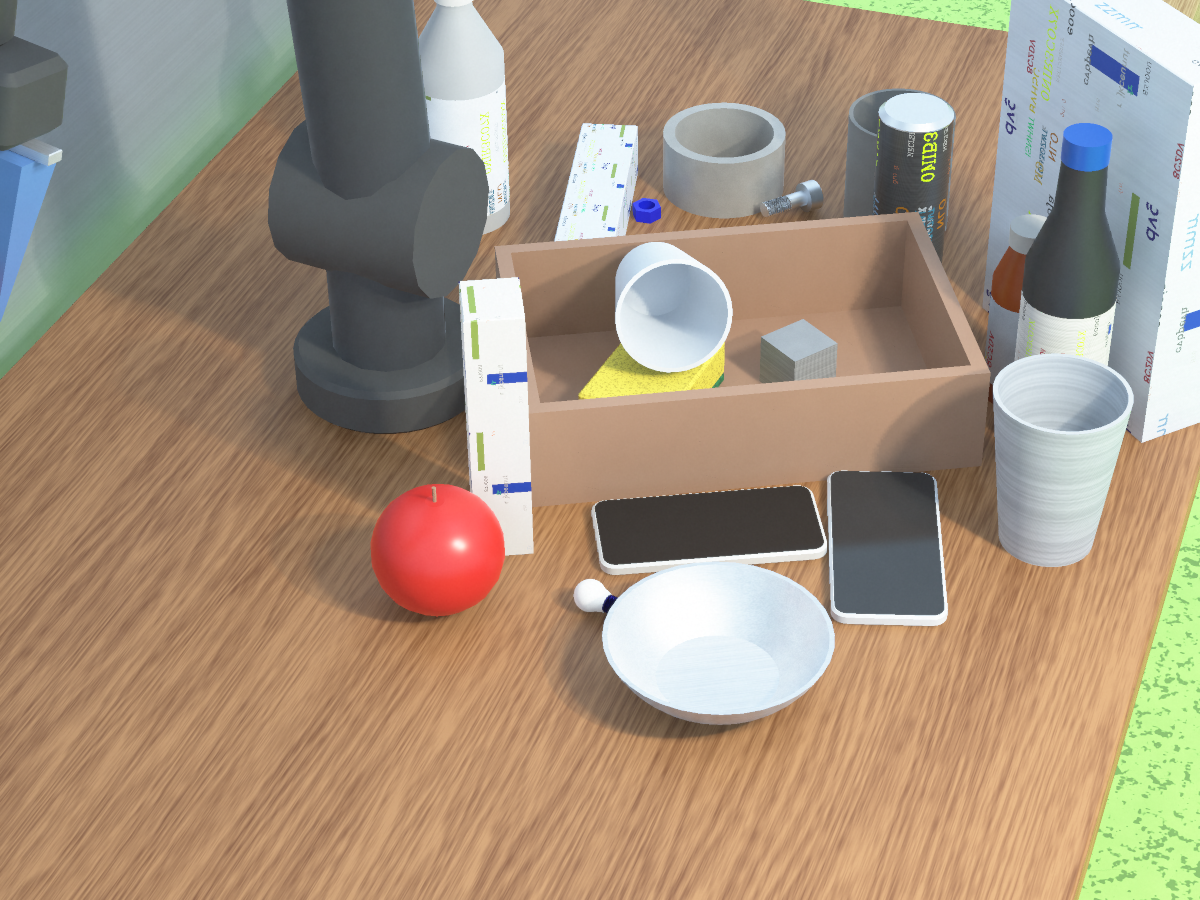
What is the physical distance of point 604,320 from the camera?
177.8 centimetres

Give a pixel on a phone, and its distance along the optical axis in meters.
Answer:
(708, 529), 1.593 meters

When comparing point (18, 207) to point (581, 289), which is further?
point (581, 289)

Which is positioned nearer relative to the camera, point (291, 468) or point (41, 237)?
point (291, 468)

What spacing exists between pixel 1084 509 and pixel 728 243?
347 millimetres

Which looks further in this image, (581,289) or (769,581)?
(581,289)

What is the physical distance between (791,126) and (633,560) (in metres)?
0.574

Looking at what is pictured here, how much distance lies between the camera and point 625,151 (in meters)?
1.907

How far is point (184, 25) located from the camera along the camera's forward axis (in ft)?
6.572

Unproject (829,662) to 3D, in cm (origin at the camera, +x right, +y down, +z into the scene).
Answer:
(13.2, 12.3, 144.9)

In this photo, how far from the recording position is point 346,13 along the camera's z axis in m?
1.515

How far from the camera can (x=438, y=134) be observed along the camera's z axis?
184.3 centimetres

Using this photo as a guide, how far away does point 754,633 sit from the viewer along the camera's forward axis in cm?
151.4

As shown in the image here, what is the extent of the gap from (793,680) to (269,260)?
0.601 metres

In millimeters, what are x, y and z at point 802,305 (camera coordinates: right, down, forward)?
(145, -103, 1793)

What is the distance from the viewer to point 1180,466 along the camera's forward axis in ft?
5.425

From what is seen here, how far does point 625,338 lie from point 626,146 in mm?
297

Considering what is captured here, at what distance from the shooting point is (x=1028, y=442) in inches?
59.45
